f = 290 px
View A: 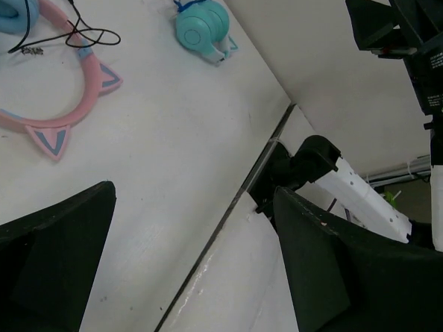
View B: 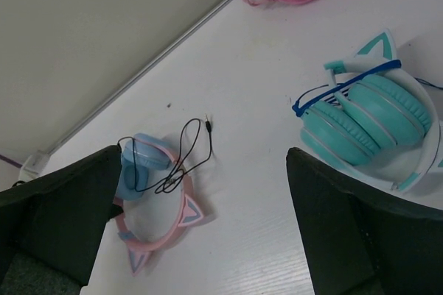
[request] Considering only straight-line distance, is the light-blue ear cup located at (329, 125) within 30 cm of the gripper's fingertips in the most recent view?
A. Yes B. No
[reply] A. Yes
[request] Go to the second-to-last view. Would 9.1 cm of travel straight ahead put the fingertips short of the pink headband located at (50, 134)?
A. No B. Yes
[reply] B. Yes
